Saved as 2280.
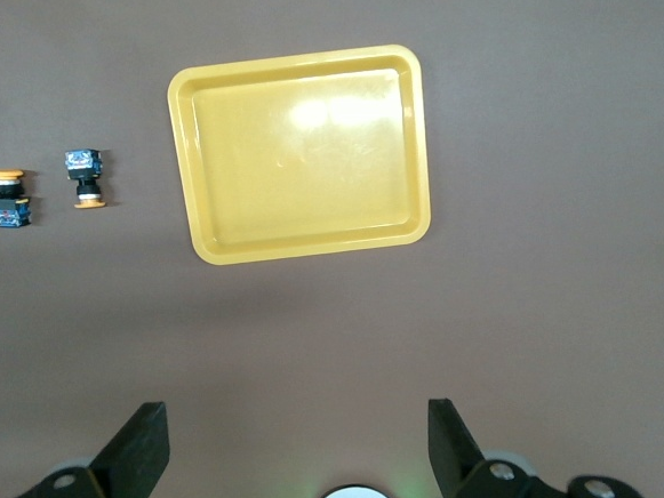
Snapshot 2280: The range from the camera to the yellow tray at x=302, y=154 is 61.7 cm.
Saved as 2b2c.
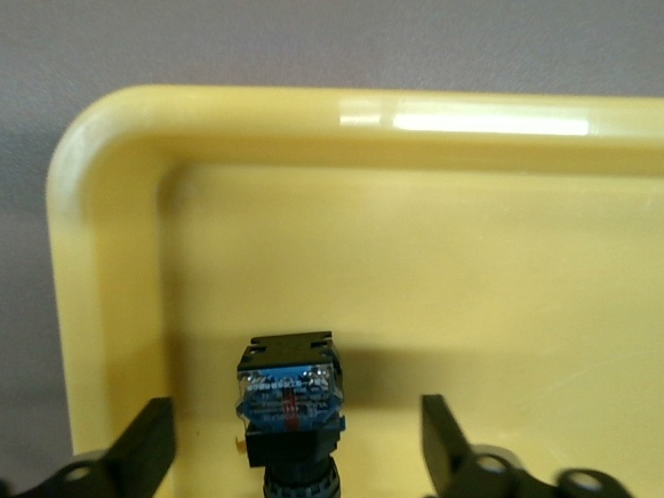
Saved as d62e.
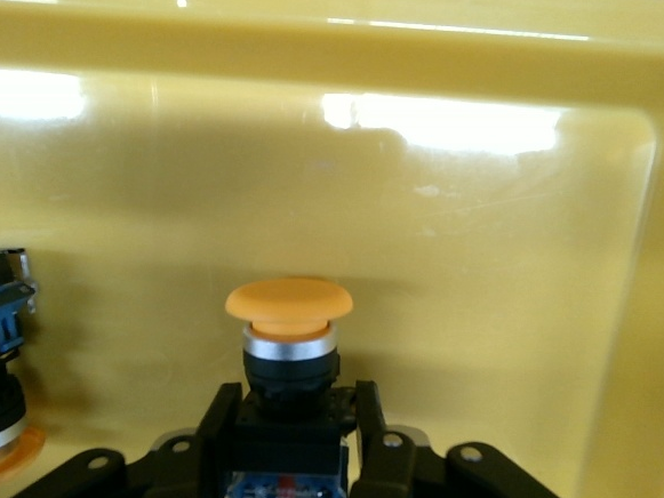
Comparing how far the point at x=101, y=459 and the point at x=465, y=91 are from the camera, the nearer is the point at x=101, y=459.
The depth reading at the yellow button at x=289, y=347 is 12.8 cm.
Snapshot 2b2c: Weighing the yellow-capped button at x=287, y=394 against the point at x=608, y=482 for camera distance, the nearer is the point at x=608, y=482.
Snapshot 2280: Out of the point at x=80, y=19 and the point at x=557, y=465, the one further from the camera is the point at x=557, y=465.
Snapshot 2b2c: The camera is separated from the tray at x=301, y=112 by 13.5 cm.
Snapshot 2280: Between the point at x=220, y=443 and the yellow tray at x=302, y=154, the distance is 47.6 cm.
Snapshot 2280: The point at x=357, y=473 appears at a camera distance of 72.3 cm.
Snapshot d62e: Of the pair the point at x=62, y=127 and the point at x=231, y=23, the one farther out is the point at x=62, y=127.
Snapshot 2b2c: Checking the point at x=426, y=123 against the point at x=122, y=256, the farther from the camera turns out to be the point at x=122, y=256.
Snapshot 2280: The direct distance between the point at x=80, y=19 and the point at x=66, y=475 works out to 65.2 cm.
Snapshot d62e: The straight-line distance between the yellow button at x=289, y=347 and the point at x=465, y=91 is 9.7 cm.
